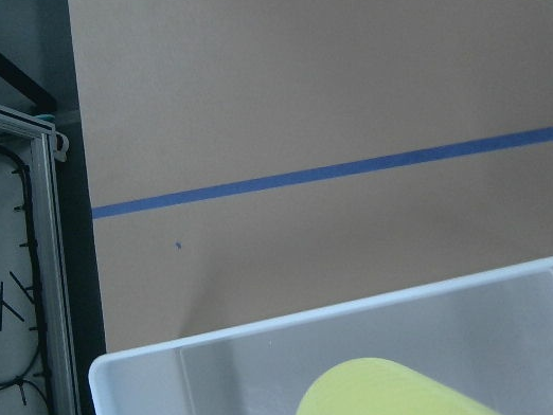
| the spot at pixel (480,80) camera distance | 36.8 centimeters |
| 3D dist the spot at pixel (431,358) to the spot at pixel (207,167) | 23.0 centimeters |
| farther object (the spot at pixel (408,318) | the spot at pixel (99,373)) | the spot at pixel (408,318) |
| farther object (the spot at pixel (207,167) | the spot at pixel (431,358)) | the spot at pixel (207,167) |
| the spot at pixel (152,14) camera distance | 43.6 centimeters |
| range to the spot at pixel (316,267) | 38.5 centimeters |
